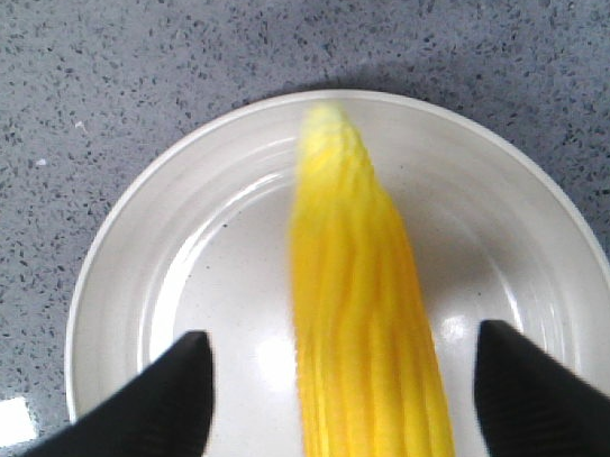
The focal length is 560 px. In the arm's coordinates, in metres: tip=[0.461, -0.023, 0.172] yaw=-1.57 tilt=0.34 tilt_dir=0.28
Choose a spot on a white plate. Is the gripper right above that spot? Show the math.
White plate: pixel (188, 254)
Where the gripper would land: (352, 318)
Error right in the image ≈ -0.064 m
Error up in the image ≈ 0.014 m
Image right, in the arm's axes = (cos(yaw), sin(yaw)) = (cos(-1.57), sin(-1.57)) = (0.001, -1.000)
Image up, in the arm's axes = (-sin(yaw), cos(yaw)) = (1.000, 0.001)
Move = error right × image right + error up × image up = -0.064 × (0.001, -1.000) + 0.014 × (1.000, 0.001) = (0.014, 0.064) m
Goal = tip + move = (0.461, -0.023) + (0.014, 0.064) = (0.475, 0.041) m
Length of the move = √(0.014² + 0.064²) = 0.066 m
Lined up (within 0.02 m)? 0.066 ≥ 0.02, so no
